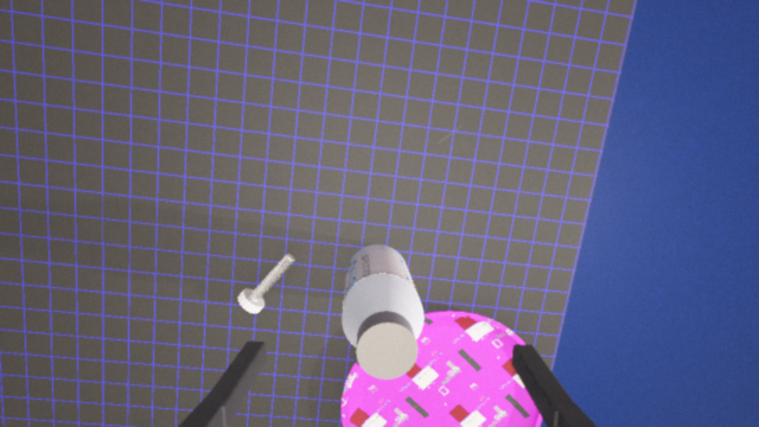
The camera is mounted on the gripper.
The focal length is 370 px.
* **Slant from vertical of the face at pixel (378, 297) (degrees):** 26
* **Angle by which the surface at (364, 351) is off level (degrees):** 0
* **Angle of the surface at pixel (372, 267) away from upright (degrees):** 0
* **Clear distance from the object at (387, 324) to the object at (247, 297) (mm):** 39
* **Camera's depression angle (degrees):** 79
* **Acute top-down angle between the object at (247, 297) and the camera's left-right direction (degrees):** 47
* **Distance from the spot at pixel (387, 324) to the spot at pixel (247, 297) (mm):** 138
